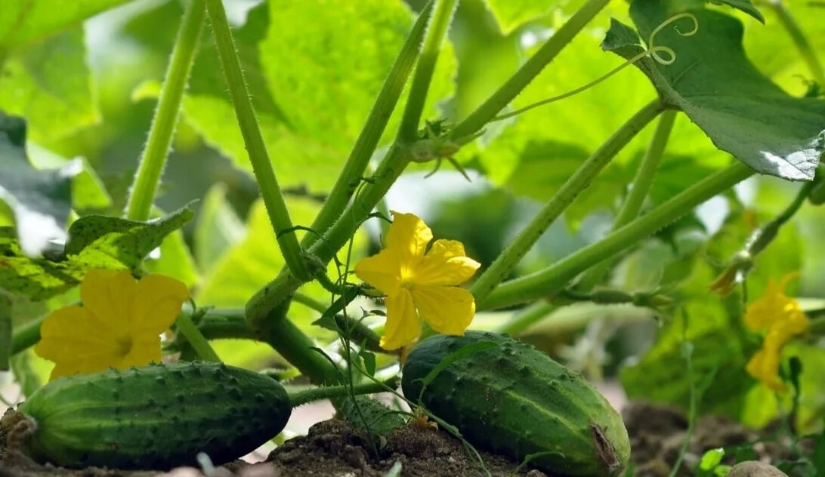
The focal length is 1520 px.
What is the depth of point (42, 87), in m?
0.800
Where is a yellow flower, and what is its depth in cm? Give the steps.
Position in the image: (110, 324)
Endpoints: (39, 355), (185, 287)
Size in the image = √((185 - 39)² + (355 - 287)²) = 161 px
Real size ≈ 5.7 cm
Distance from the camera = focal length · real size / size in the image = 1520 · 5.7 / 161 = 53.8 cm
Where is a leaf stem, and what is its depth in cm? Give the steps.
Position in the image: (613, 241)
Endpoints: (477, 307), (750, 169)
Size in the image = √((750 - 477)² + (307 - 169)²) = 306 px
Real size ≈ 12.2 cm
Distance from the camera = focal length · real size / size in the image = 1520 · 12.2 / 306 = 60.6 cm
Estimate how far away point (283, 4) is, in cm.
71.8
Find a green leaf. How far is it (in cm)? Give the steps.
Position in the image: (118, 240)
Endpoints: (66, 250), (191, 218)
Size in the image = √((191 - 66)² + (250 - 218)²) = 129 px
Real size ≈ 4.6 cm
Distance from the camera = focal length · real size / size in the image = 1520 · 4.6 / 129 = 54.2 cm
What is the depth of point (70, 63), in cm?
79.7
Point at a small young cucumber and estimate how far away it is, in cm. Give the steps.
Position in the image: (155, 416)
Endpoints: (32, 426), (288, 407)
Size in the image = √((288 - 32)² + (426 - 407)²) = 257 px
Real size ≈ 8.3 cm
Distance from the camera = focal length · real size / size in the image = 1520 · 8.3 / 257 = 49.1 cm
